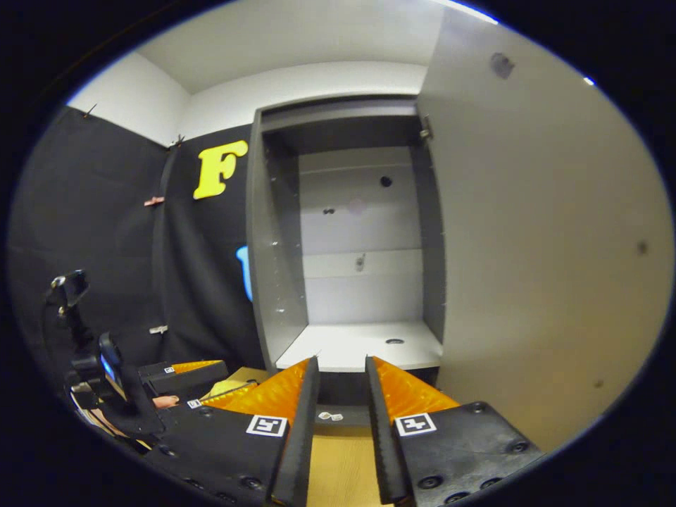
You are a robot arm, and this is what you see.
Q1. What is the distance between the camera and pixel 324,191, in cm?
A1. 68.8 cm or so.

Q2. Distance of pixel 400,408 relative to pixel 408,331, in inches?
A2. Just about 20.0 in.

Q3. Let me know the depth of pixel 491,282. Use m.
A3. That's 0.224 m.

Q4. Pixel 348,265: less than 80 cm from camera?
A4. yep

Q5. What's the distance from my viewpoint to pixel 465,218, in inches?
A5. 11.3 in, roughly.

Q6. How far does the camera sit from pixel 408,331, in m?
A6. I'd estimate 0.535 m.

